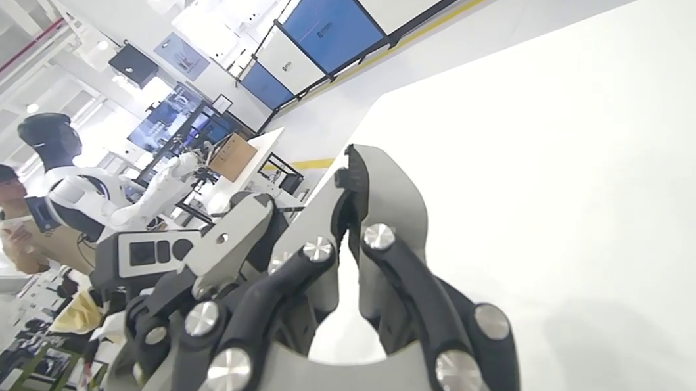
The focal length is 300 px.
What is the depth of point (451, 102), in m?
0.461
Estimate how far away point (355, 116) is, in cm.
257.9
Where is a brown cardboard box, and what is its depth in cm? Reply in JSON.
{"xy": [234, 154], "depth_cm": 166.3}
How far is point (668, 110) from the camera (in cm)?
22.8
